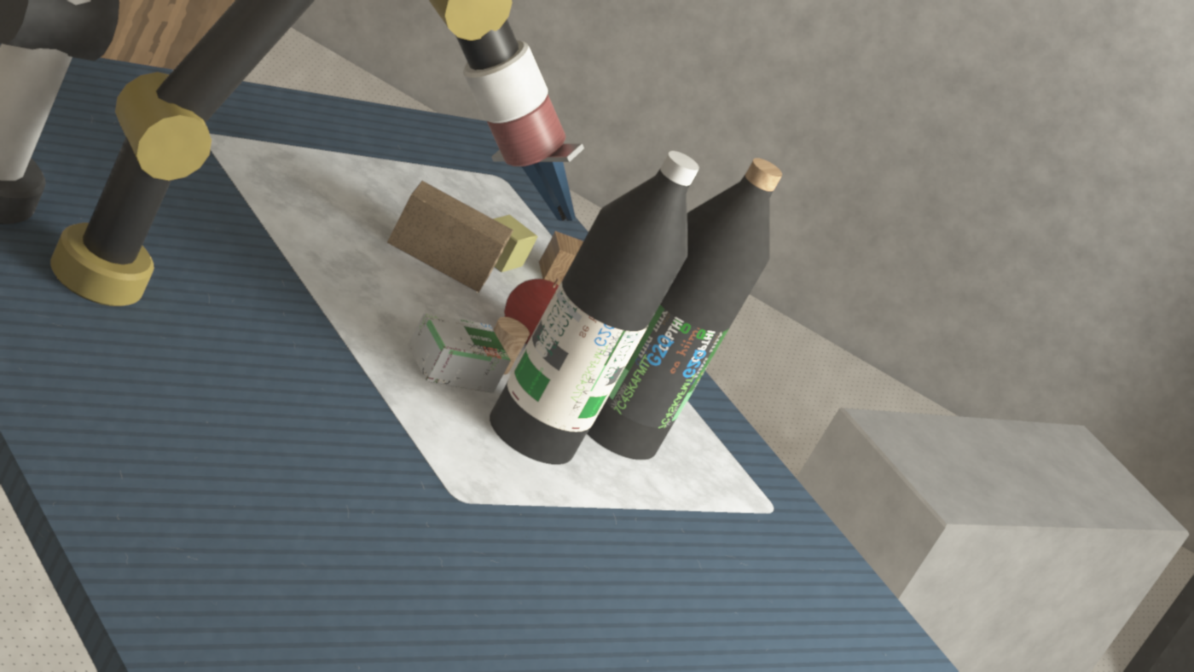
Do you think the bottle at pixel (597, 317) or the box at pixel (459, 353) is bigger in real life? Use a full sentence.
In the comparison of the bottle at pixel (597, 317) and the box at pixel (459, 353), the larger is the bottle.

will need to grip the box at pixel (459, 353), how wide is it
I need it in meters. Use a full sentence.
The true width of the box at pixel (459, 353) is 0.06 m.

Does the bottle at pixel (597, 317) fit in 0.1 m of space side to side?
yep

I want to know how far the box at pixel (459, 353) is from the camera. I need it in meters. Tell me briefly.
The box at pixel (459, 353) sits 2.23 m from the camera.

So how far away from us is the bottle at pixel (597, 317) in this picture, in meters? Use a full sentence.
The picture puts the bottle at pixel (597, 317) at a depth of 2.14 m.

